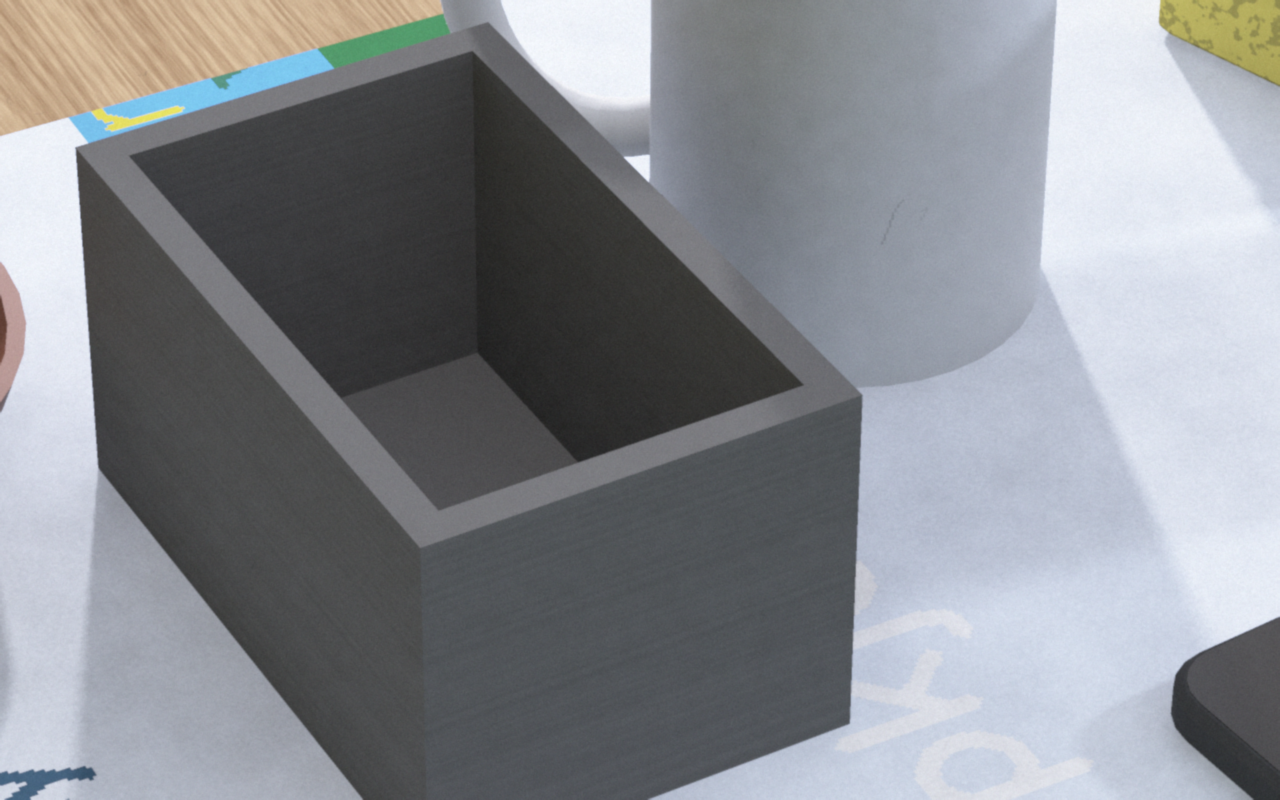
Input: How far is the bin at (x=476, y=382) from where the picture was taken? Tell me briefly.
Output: The bin at (x=476, y=382) is at a depth of 865 mm.
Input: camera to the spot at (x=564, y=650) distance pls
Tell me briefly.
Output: Measured from the camera, the spot at (x=564, y=650) is 761 mm away.
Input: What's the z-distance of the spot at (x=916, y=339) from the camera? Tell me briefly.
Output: The camera is separated from the spot at (x=916, y=339) by 866 mm.
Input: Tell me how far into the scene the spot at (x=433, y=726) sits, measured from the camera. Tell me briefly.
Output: Looking through the camera, the spot at (x=433, y=726) is about 755 mm away.
